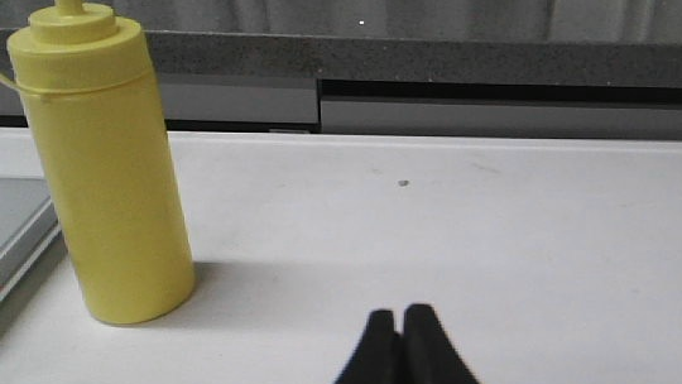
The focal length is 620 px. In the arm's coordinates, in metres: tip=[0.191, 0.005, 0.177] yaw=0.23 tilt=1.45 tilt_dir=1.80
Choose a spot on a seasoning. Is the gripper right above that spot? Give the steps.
Seasoning: pixel (101, 149)
Going straight down, the gripper lands: below the image
Offset right in the image ≈ -0.150 m
Offset up in the image ≈ 0.188 m
Image right, in the arm's axes = (cos(yaw), sin(yaw)) = (cos(0.23), sin(0.23)) = (0.974, 0.228)
Image up, in the arm's axes = (-sin(yaw), cos(yaw)) = (-0.228, 0.974)
Move = offset right × image right + offset up × image up = -0.150 × (0.974, 0.228) + 0.188 × (-0.228, 0.974) = (-0.189, 0.149) m
New position = tip + move = (0.191, 0.005) + (-0.189, 0.149) = (0.002, 0.154) m
Distance to move = √((-0.189)² + 0.149²) = 0.241 m
Lined up (within 0.02 m)? 0.241 ≥ 0.02, so no
